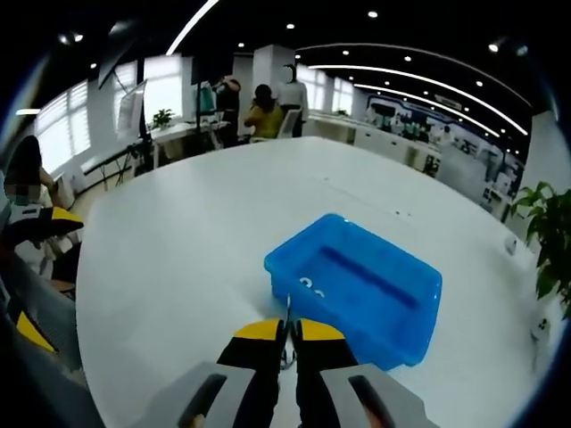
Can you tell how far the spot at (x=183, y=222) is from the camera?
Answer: 11.6 inches
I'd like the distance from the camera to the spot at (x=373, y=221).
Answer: 13.1 inches
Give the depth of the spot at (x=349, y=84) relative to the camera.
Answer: 183.0 inches
